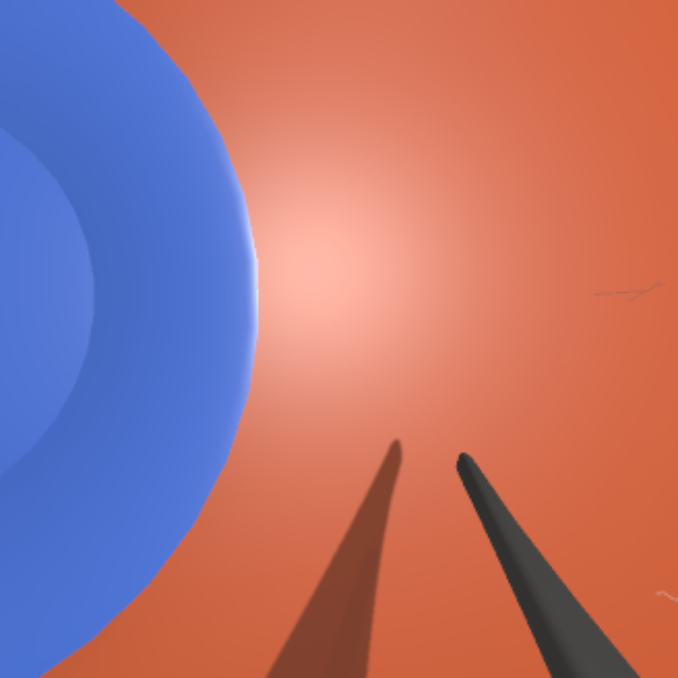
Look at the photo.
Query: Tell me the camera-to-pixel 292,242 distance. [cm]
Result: 14.5 cm.
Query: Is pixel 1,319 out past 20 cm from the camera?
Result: No.
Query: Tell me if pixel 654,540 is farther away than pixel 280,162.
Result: Yes.
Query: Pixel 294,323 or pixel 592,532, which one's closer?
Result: Pixel 294,323.
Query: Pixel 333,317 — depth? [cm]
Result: 15.1 cm.
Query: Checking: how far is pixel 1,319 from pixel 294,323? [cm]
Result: 7.2 cm.
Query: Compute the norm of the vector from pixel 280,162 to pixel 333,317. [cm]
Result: 4.3 cm.
